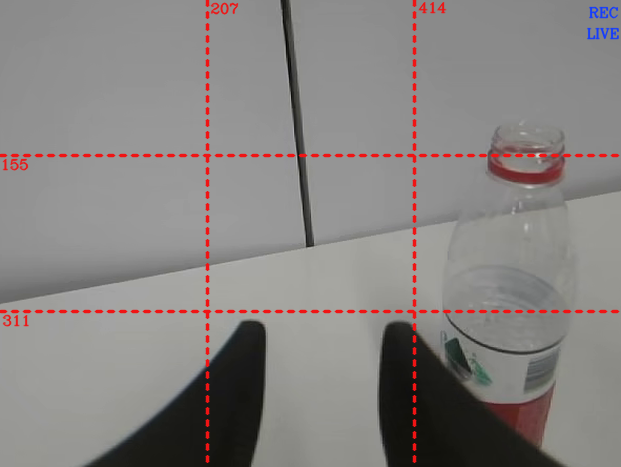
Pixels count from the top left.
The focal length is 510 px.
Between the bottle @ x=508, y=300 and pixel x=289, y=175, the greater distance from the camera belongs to pixel x=289, y=175.
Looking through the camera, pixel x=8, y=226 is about 50.1 centimetres away.
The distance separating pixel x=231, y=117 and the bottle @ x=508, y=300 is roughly 31.5 centimetres.
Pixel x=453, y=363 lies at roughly 29.9 centimetres from the camera.
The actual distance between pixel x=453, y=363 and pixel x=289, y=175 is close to 28.3 centimetres.
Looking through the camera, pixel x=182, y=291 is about 51.2 centimetres away.
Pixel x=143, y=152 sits 48.5 centimetres from the camera.
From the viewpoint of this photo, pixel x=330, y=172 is 53.0 centimetres away.
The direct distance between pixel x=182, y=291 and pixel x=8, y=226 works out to 17.3 centimetres.
